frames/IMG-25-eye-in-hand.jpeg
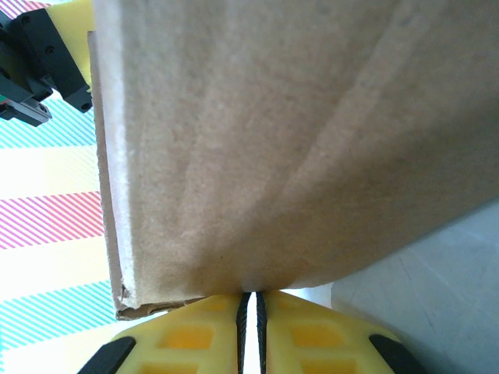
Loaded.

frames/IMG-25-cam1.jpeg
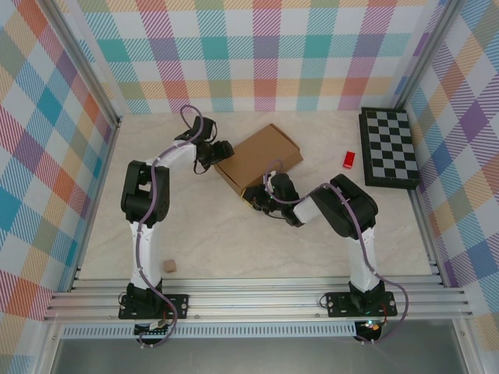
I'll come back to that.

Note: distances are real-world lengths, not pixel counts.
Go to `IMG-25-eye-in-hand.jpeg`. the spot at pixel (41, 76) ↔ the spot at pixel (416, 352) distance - 21.6 centimetres
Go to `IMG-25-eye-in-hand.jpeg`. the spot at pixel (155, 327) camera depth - 6.7 centimetres
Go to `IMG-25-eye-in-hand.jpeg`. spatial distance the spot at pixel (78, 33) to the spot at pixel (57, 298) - 53.9 centimetres
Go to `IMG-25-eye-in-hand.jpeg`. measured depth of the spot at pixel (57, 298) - 55.4 centimetres
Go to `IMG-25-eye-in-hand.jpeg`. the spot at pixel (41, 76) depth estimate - 17.6 centimetres
